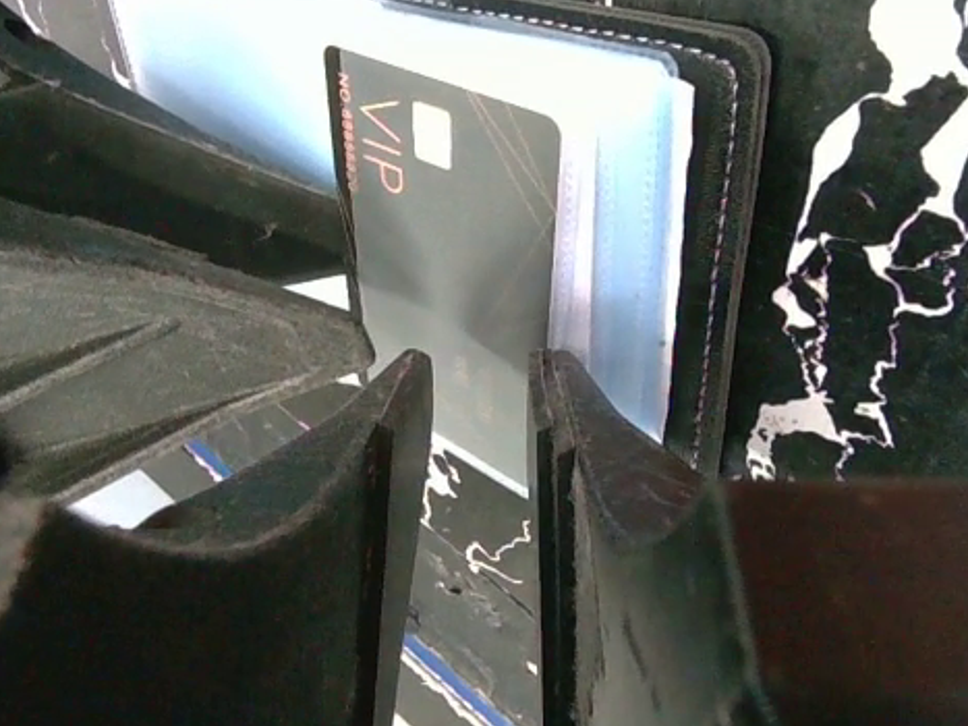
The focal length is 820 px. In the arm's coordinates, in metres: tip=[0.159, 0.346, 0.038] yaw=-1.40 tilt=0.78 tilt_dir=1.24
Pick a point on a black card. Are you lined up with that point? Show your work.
Black card: pixel (444, 166)
Going straight down, the gripper lands at: (513, 340)
Error right in the picture: about -0.016 m
Error up in the picture: about 0.032 m
Picture right, in the arm's axes = (cos(yaw), sin(yaw)) = (cos(-1.40), sin(-1.40)) = (0.170, -0.985)
Picture up, in the arm's axes = (-sin(yaw), cos(yaw)) = (0.985, 0.170)
Move = error right * picture right + error up * picture up = -0.016 * (0.170, -0.985) + 0.032 * (0.985, 0.170) = (0.029, 0.021) m
New position = tip + move = (0.159, 0.346) + (0.029, 0.021) = (0.188, 0.367) m
Distance to move = sqrt(0.029^2 + 0.021^2) = 0.036 m
Lined up (within 0.02 m)? 0.036 >= 0.02, so no
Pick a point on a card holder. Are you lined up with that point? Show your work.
Card holder: pixel (720, 59)
Going straight down, the gripper lands at: (513, 340)
Error right in the picture: about 0.030 m
Error up in the picture: about 0.059 m
Picture right, in the arm's axes = (cos(yaw), sin(yaw)) = (cos(-1.40), sin(-1.40)) = (0.170, -0.985)
Picture up, in the arm's axes = (-sin(yaw), cos(yaw)) = (0.985, 0.170)
Move = error right * picture right + error up * picture up = 0.030 * (0.170, -0.985) + 0.059 * (0.985, 0.170) = (0.063, -0.020) m
New position = tip + move = (0.159, 0.346) + (0.063, -0.020) = (0.222, 0.326) m
Distance to move = sqrt(0.063^2 + (-0.020)^2) = 0.066 m
Lined up (within 0.02 m)? 0.066 >= 0.02, so no
